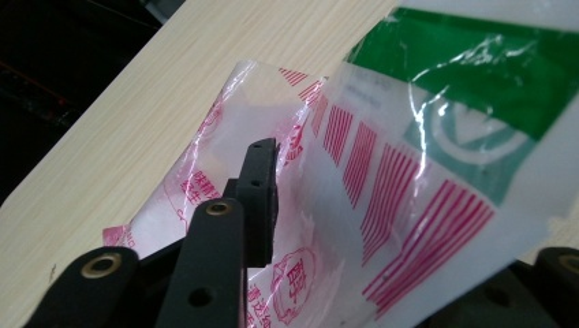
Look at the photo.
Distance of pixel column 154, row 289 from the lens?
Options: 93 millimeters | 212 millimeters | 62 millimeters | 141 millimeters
62 millimeters
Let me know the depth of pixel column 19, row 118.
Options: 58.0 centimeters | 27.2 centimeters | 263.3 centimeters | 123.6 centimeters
123.6 centimeters
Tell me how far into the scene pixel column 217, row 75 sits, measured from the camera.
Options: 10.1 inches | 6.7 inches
10.1 inches
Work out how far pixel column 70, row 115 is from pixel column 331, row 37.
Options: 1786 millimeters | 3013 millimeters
1786 millimeters
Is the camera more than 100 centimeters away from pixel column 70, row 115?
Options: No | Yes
Yes
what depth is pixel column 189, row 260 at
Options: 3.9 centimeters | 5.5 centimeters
5.5 centimeters
